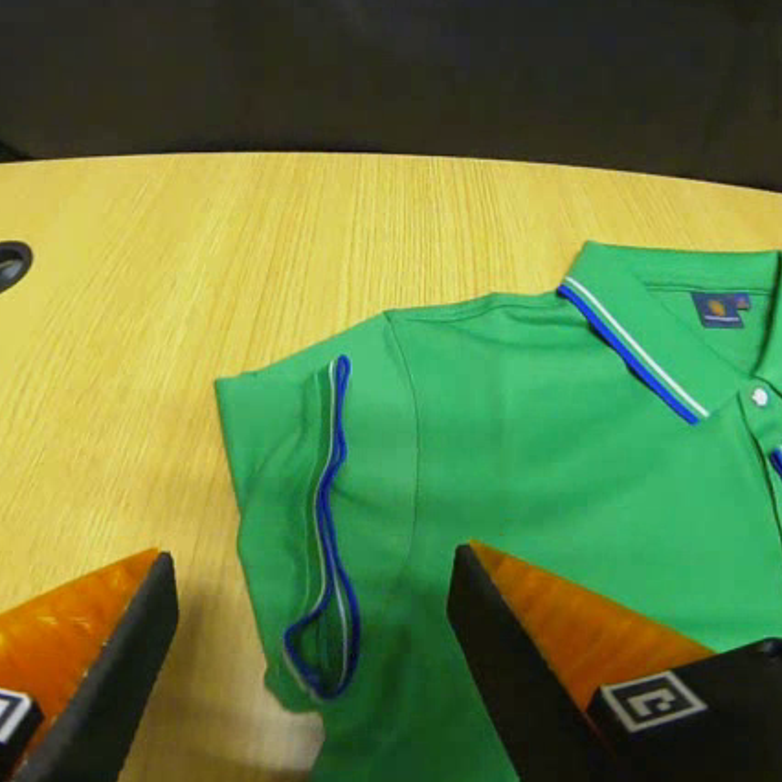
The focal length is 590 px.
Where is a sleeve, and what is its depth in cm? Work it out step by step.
Position in the image: (318, 410)
Edge pixels: (238, 528), (413, 504)
Span in the image = √((413 - 238)² + (528 - 504)²) = 177 px
Real span ≈ 6.2 cm
Depth = focal length × real span / span in the image = 590 × 6.2 / 177 = 20.7 cm
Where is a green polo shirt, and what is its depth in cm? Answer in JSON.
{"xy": [654, 423], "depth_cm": 21.5}
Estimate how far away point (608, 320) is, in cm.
25.1
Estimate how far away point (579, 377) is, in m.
0.235
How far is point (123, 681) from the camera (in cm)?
9.4
